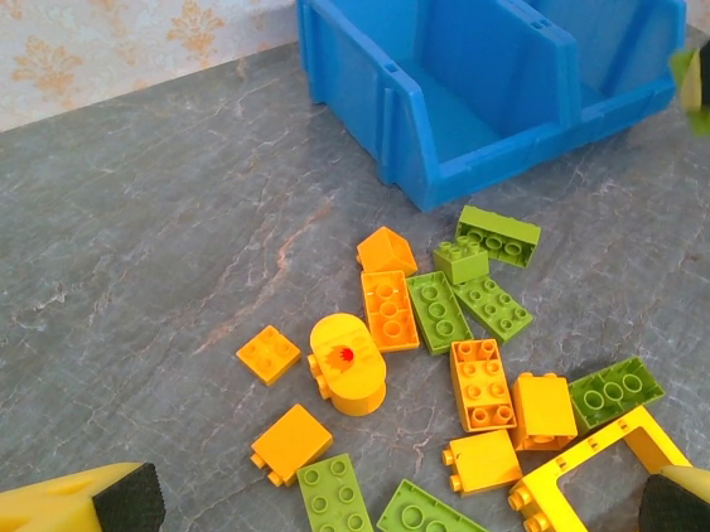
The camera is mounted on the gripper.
Question: What's the along-axis gap between the gripper tips and the small orange lego at (270, 353) in inches?
Answer: Approximately 8.7in

Question: Exercise: find the lateral displacement from the fingertips to the small orange lego at (270, 353). Answer in inches.
Answer: 3.5in to the left

